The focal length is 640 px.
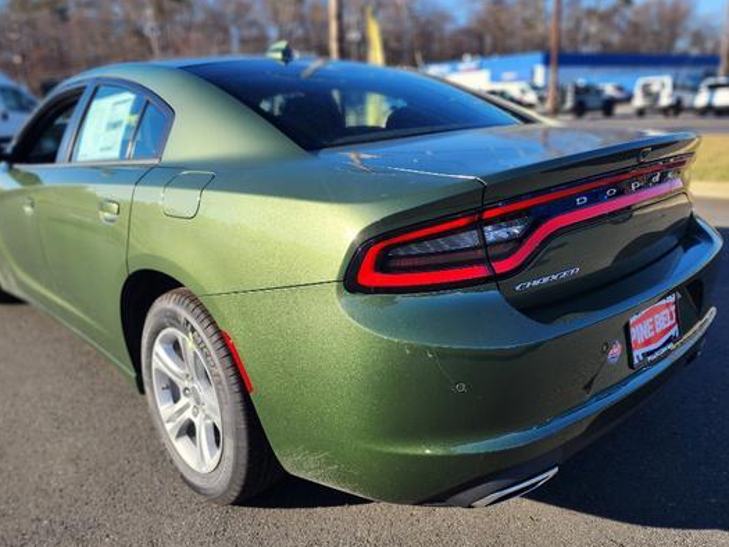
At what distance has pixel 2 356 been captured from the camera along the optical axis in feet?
12.5

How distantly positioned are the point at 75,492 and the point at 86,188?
125 cm

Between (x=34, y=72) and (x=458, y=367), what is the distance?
6118 centimetres

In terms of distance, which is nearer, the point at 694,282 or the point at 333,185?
the point at 333,185

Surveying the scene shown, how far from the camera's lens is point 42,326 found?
13.9 feet

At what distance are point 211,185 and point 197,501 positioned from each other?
1161mm

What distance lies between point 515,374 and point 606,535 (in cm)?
79

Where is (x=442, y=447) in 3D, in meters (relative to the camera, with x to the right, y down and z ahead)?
(0.20, 0.46, 1.72)

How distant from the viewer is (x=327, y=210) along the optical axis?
1.74 meters

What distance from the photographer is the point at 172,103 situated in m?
2.53

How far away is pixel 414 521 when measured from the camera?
221 centimetres

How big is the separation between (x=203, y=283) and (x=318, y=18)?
6597 cm

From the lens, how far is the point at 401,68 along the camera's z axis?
3.56 meters

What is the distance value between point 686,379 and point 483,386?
6.00 ft

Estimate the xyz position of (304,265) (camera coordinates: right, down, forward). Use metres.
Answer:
(-0.16, -0.02, 1.76)

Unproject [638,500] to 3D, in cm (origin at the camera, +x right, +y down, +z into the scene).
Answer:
(93, 77, 224)

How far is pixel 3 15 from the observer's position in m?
48.2

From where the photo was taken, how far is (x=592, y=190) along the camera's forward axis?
1926 mm

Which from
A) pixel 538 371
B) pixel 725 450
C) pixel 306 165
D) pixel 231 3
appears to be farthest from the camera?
pixel 231 3

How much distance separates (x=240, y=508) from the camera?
7.55ft

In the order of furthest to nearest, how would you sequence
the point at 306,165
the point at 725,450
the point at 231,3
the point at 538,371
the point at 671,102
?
the point at 231,3 → the point at 671,102 → the point at 725,450 → the point at 306,165 → the point at 538,371

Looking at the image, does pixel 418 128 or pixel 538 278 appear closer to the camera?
pixel 538 278

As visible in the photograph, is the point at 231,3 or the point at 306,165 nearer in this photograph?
the point at 306,165
